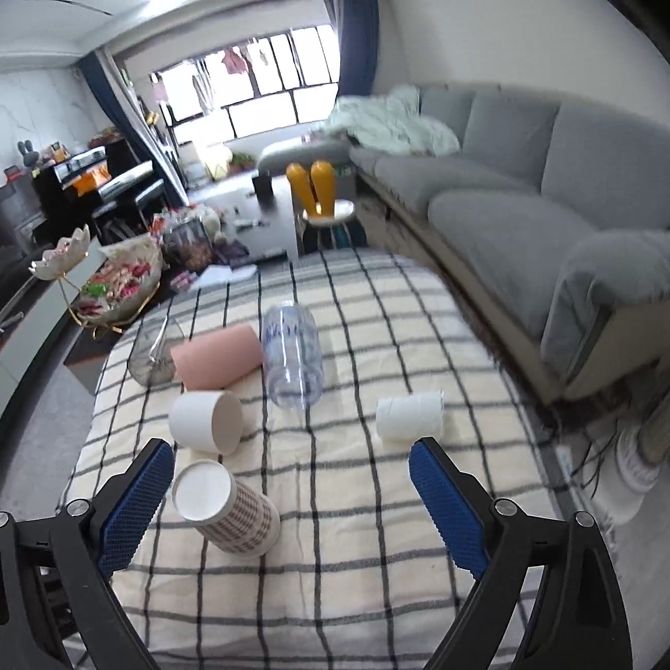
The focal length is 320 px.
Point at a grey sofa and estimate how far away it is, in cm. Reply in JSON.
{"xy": [545, 217], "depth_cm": 69.8}
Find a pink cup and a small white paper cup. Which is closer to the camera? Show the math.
Pink cup: at (217, 361), depth ≈ 37.5 cm
Small white paper cup: at (196, 422), depth ≈ 30.3 cm
Depths: 30.3 < 37.5
Answer: small white paper cup
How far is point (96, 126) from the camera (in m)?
2.357
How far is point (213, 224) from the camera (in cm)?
100.1
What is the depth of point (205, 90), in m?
2.985
